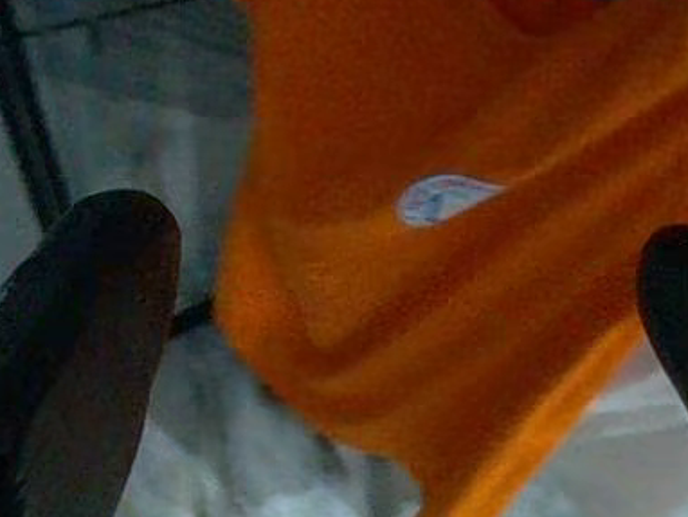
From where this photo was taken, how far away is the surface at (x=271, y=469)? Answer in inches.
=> 31 inches
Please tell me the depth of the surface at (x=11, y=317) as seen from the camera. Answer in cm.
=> 7 centimeters
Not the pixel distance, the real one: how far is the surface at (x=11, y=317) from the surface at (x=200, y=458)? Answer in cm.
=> 76 centimeters
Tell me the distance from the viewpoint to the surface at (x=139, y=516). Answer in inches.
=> 30 inches
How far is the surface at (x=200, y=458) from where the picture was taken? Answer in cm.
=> 79 centimeters
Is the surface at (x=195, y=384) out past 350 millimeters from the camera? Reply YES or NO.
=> YES
